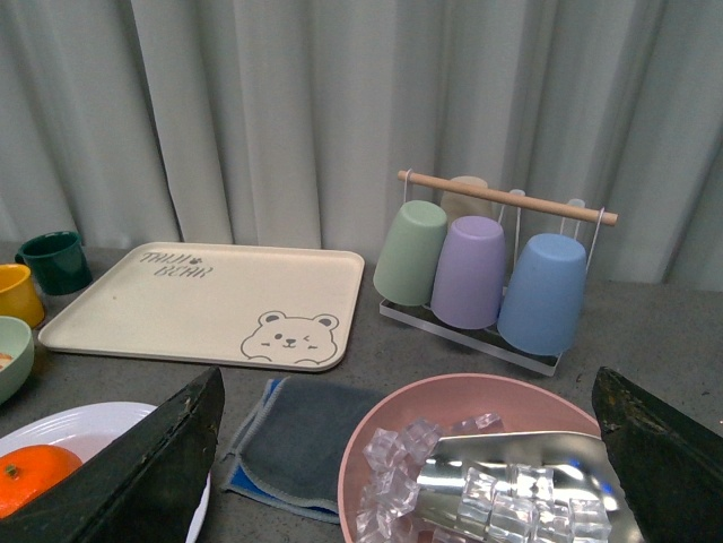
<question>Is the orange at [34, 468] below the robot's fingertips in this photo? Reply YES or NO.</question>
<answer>YES</answer>
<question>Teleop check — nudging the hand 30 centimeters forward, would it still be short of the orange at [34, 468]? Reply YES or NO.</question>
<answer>NO</answer>
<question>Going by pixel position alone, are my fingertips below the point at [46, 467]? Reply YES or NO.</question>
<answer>NO</answer>
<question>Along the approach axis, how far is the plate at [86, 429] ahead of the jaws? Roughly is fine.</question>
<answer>21 centimeters</answer>
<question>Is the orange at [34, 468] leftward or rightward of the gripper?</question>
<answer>Left</answer>
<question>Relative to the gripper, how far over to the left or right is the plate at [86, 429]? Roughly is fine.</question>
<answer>26 centimeters left</answer>
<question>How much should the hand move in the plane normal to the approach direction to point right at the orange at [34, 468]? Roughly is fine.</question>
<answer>25 centimeters left, then 22 centimeters down</answer>
